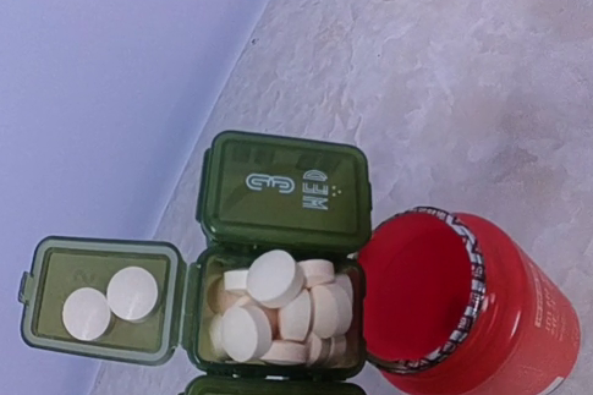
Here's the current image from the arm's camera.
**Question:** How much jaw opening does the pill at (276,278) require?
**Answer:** 12 mm

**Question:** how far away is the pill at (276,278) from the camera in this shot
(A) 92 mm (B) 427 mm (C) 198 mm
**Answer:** (A) 92 mm

